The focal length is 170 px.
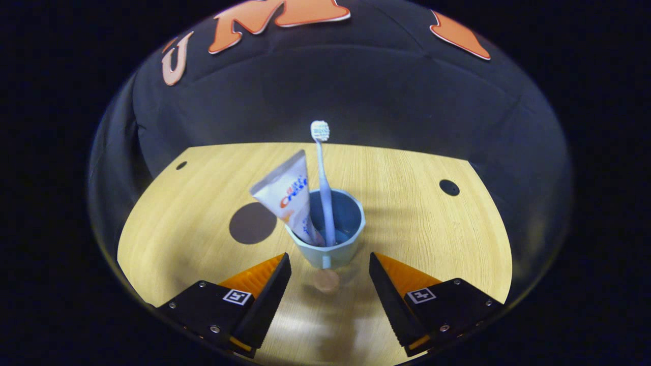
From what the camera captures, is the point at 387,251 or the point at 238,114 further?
the point at 238,114

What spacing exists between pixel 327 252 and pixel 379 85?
0.339 m

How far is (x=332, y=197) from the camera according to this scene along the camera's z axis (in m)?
0.187

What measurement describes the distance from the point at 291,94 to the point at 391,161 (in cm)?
29.9

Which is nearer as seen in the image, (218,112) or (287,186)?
(287,186)

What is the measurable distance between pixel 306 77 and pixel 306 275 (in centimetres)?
40.7

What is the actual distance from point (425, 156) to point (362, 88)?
0.263m

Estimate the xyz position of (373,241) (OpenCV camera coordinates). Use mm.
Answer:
(69, 91, 228)

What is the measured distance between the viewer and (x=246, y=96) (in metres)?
0.320

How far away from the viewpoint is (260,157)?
413mm

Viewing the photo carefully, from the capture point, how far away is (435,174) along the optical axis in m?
0.329

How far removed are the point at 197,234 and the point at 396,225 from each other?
37.2cm

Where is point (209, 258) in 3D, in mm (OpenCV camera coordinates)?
(-202, 139, 202)

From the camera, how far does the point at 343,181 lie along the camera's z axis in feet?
1.076

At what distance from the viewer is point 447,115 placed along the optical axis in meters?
0.260

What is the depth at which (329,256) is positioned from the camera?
14.0 centimetres

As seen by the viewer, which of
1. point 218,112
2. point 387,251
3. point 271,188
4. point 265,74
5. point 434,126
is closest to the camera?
point 271,188

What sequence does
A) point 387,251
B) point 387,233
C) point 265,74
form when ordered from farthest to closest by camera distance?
point 265,74, point 387,233, point 387,251

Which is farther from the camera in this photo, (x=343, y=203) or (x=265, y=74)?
(x=265, y=74)

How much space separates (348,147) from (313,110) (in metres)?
0.143

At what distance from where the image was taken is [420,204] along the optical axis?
0.271 meters

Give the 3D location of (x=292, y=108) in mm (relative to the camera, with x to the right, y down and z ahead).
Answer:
(-84, -221, 346)

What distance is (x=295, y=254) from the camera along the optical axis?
0.219 m
